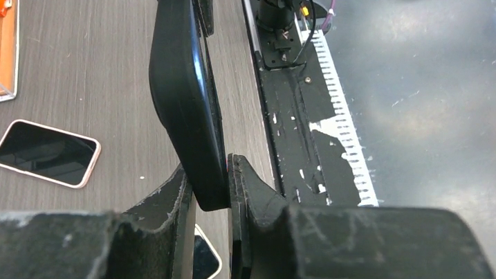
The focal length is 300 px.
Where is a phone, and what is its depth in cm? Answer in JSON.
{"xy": [45, 152], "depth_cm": 44.6}
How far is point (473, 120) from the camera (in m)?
0.464
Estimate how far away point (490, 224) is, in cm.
40.3
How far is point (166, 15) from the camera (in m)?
0.098
